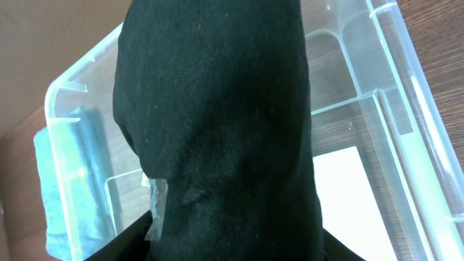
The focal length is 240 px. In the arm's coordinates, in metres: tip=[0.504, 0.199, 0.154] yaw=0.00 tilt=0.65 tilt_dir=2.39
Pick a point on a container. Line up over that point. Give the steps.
Container: pixel (387, 164)
Spot straight below the gripper: (229, 215)
Offset right in the picture ≈ 0.068 m
Offset up in the picture ≈ 0.006 m
Picture right, in the arm's axes = (cos(yaw), sin(yaw)) = (cos(0.00), sin(0.00)) = (1.000, 0.000)
Picture up, in the arm's axes = (-sin(yaw), cos(yaw)) = (0.000, 1.000)
Move = offset right * picture right + offset up * picture up = 0.068 * (1.000, 0.000) + 0.006 * (0.000, 1.000) = (0.068, 0.006) m
Goal = tip + move = (0.504, 0.199) + (0.068, 0.006) = (0.572, 0.205) m
Distance to move = sqrt(0.068^2 + 0.006^2) = 0.068 m
Lined up to begin with (within 0.02 m)? 0.068 >= 0.02, so no
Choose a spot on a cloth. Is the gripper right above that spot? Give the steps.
Cloth: pixel (89, 225)
Spot straight below the gripper: (229, 215)
Offset right in the picture ≈ -0.318 m
Offset up in the picture ≈ -0.116 m
Picture right, in the arm's axes = (cos(yaw), sin(yaw)) = (cos(0.00), sin(0.00)) = (1.000, 0.000)
Picture up, in the arm's axes = (-sin(yaw), cos(yaw)) = (0.000, 1.000)
Move = offset right * picture right + offset up * picture up = -0.318 * (1.000, 0.000) + (-0.116) * (0.000, 1.000) = (-0.318, -0.116) m
Goal = tip + move = (0.504, 0.199) + (-0.318, -0.116) = (0.186, 0.083) m
Distance to move = sqrt((-0.318)^2 + (-0.116)^2) = 0.338 m
Lined up (within 0.02 m)? 0.338 >= 0.02, so no
